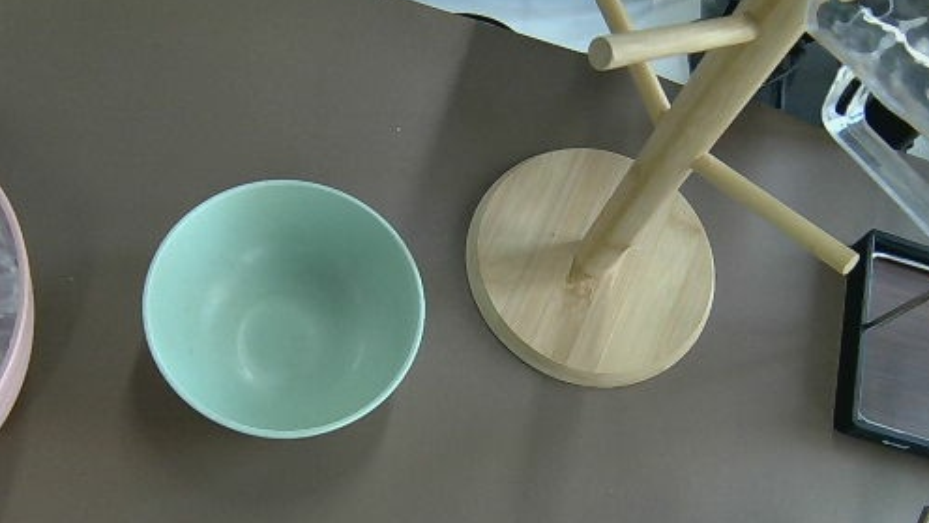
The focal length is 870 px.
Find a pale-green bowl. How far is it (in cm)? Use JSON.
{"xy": [283, 293], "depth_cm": 46.8}
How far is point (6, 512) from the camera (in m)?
0.422
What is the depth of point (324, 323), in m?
0.468
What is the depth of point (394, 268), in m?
0.443
